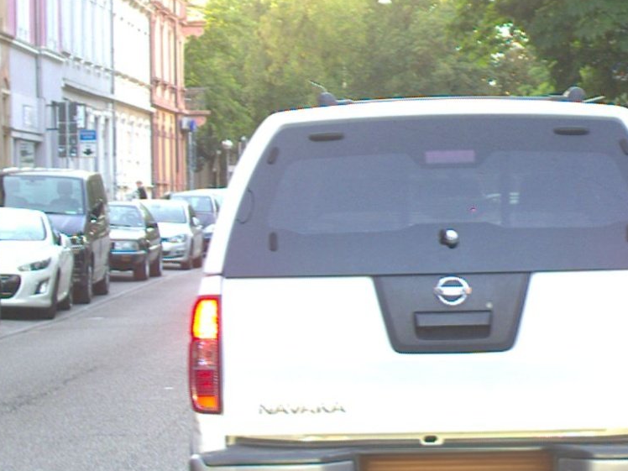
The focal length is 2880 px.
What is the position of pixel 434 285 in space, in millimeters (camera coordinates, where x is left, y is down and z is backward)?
(-383, 156, -9104)

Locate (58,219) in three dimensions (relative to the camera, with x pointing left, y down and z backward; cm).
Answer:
(345, -21, -3887)

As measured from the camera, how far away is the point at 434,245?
9.11 metres

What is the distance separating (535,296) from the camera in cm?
904

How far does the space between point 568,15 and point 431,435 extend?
29.7 meters

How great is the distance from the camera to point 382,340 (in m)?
9.06

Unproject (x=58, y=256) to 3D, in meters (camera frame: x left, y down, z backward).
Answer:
(3.26, 0.26, -36.83)

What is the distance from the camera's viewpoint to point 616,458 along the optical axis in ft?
29.7

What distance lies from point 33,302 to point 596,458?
27.6 m

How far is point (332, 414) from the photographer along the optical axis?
904 cm

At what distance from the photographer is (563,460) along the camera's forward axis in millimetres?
9148

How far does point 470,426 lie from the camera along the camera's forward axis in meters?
9.04

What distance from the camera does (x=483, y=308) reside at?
30.0 feet

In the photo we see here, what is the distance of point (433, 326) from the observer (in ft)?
29.7
